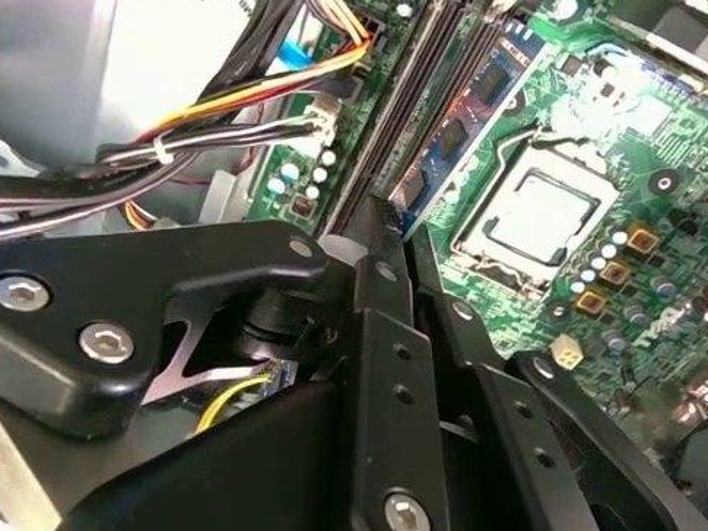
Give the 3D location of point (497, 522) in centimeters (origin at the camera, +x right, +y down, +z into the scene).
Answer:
(2.0, 3.6, 8.0)

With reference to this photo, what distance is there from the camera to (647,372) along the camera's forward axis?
0.296 metres

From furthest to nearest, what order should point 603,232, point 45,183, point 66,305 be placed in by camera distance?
point 603,232, point 45,183, point 66,305

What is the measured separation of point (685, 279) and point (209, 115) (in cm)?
22.1

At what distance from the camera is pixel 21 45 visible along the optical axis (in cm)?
26.6

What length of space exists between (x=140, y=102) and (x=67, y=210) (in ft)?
0.294

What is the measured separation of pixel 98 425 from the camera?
0.234 feet

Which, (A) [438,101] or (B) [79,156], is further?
(B) [79,156]

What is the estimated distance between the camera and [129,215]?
246 millimetres

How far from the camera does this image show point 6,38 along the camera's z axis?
265 millimetres

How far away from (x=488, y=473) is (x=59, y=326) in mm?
64

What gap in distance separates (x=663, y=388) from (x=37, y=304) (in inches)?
12.08

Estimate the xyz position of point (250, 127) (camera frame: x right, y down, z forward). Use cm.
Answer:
(-3.7, -4.9, 20.5)

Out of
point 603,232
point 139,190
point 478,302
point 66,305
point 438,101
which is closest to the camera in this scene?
point 66,305

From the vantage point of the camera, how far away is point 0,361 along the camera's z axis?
68 mm

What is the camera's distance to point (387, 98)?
0.232 meters

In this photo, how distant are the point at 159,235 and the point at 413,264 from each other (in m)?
0.067

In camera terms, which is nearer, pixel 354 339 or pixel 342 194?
pixel 354 339

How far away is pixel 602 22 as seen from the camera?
0.711 feet

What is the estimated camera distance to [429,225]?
0.878ft

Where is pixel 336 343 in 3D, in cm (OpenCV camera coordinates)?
(-0.3, 1.4, 10.6)

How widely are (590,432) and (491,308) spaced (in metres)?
0.181

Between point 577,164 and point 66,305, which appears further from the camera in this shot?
point 577,164
